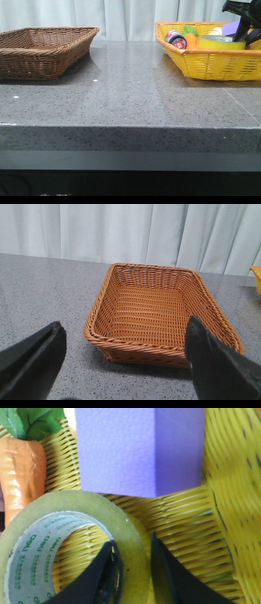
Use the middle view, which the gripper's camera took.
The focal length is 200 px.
The photo places the surface at 219,389 at a depth of three inches.
The real-world distance between the brown basket at 163,314 and the surface at 49,223 is approximately twenty inches.
Of the pair the brown basket at 163,314 and the surface at 18,240, the one farther out is the surface at 18,240.
The additional distance from the camera to the surface at 157,306, beyond the surface at 14,386, is seventeen inches.
The range from the camera to the surface at 246,347 is fifteen inches.
The estimated depth of the surface at 35,257 from the camera is thirty inches.
From the viewpoint of this photo, the surface at 49,223 is twenty-seven inches away.
